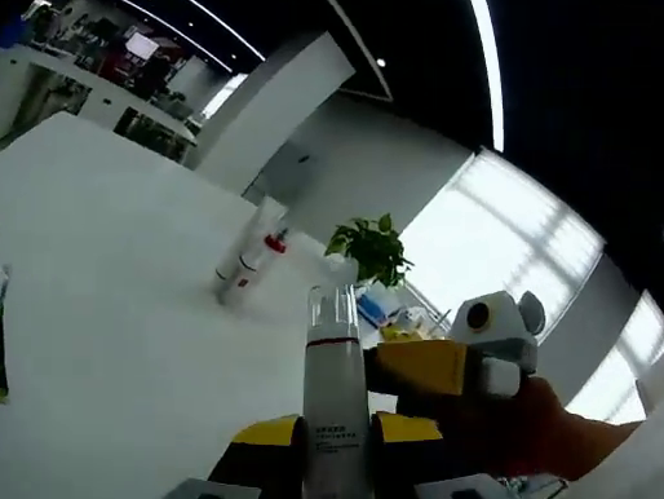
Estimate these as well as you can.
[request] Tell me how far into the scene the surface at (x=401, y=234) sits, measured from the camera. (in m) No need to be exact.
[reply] From the look of it, the surface at (x=401, y=234) is 2.9 m from the camera.
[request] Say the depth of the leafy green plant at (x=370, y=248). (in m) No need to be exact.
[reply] Seen from the camera, the leafy green plant at (x=370, y=248) lies at a depth of 1.2 m.
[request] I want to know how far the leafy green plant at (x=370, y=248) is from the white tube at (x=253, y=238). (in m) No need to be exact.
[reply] In the real scene, the leafy green plant at (x=370, y=248) and the white tube at (x=253, y=238) are separated by 0.8 m, point to point.
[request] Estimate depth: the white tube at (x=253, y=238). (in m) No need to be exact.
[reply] The white tube at (x=253, y=238) sits 0.4 m from the camera.
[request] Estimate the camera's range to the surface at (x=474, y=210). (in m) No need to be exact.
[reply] From the look of it, the surface at (x=474, y=210) is 2.6 m from the camera.
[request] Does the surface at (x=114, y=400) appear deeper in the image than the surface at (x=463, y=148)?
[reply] no
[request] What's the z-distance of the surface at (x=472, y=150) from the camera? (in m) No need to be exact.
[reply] The range from the camera to the surface at (x=472, y=150) is 2.7 m.
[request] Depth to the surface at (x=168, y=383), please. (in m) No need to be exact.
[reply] The camera sees the surface at (x=168, y=383) at a depth of 0.2 m.
